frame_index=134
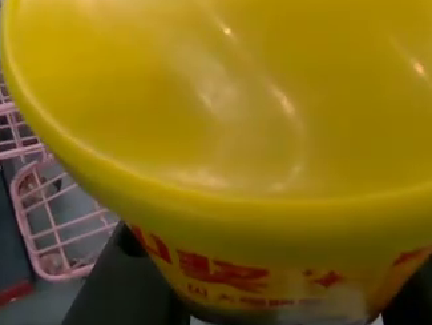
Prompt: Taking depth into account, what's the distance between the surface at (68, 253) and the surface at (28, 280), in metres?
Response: 0.093 m.

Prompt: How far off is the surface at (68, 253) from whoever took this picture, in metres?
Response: 1.000 m.

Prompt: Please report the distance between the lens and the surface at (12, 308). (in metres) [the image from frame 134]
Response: 1.012 m.

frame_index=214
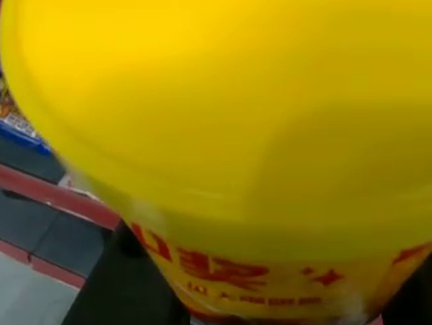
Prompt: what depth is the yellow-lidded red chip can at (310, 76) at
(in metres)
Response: 0.047 m.

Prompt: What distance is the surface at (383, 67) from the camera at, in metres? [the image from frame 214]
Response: 0.046 m.

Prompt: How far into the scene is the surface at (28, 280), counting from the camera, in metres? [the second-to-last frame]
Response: 0.960 m.

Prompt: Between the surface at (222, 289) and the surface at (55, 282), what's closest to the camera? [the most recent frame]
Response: The surface at (222, 289).

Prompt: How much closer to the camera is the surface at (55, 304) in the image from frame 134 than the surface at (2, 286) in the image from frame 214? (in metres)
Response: 0.170 m.

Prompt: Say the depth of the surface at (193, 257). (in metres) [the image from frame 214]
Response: 0.053 m.

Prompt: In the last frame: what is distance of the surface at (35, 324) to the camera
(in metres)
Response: 1.152 m.

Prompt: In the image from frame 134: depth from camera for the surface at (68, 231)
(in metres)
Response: 1.026 m.

